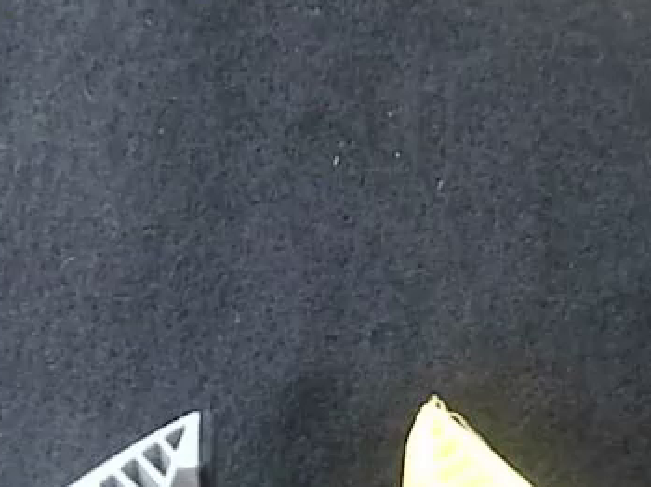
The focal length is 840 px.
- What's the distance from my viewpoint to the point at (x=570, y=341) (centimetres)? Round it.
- 14 cm
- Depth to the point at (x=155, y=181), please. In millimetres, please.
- 150 mm
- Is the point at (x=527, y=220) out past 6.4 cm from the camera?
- Yes
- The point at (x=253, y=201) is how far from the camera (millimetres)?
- 147 mm
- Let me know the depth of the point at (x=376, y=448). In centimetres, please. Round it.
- 14 cm
